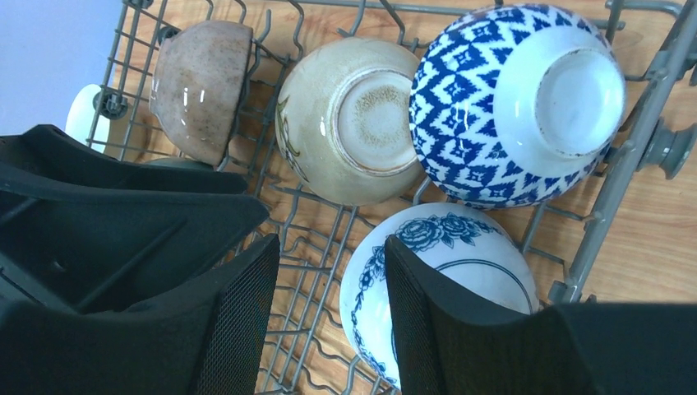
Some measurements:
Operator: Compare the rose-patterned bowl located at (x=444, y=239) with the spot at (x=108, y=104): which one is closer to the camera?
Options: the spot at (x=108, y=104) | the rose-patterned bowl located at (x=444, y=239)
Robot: the rose-patterned bowl located at (x=444, y=239)
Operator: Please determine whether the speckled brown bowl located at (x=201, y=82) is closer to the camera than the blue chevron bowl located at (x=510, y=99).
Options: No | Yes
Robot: No
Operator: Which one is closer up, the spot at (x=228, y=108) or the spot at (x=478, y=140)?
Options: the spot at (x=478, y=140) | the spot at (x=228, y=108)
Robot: the spot at (x=478, y=140)
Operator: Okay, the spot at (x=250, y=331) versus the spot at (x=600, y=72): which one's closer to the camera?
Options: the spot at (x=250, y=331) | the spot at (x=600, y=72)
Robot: the spot at (x=250, y=331)
